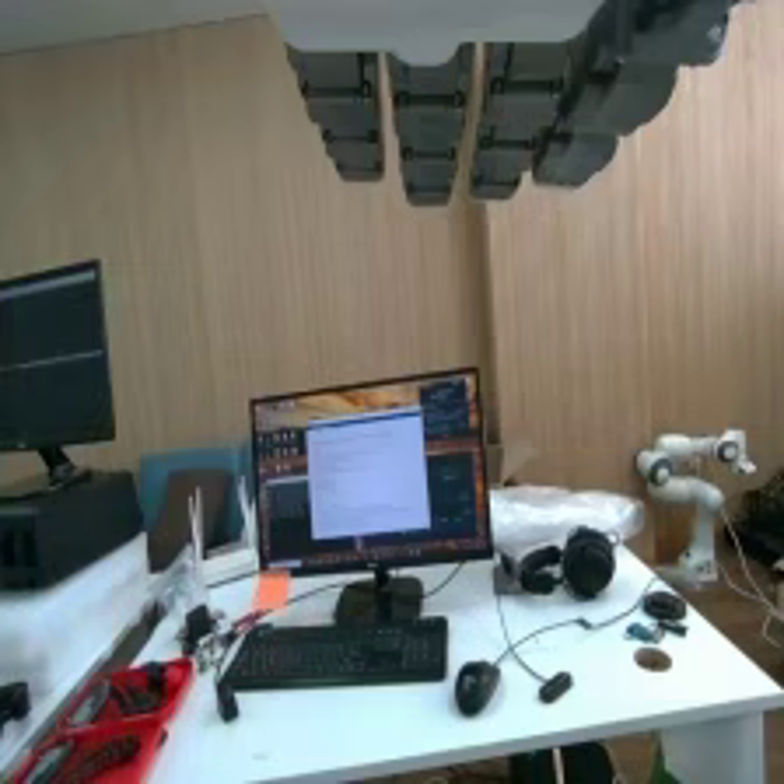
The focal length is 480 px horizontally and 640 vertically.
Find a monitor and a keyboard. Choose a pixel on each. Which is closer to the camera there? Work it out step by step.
Monitor: at (369, 474), depth ≈ 109.3 cm
Keyboard: at (337, 652), depth ≈ 94.8 cm
Compare the depths: 94.8 < 109.3
Answer: keyboard
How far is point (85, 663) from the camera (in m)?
1.009
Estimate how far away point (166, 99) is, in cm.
230.0
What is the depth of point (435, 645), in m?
0.927
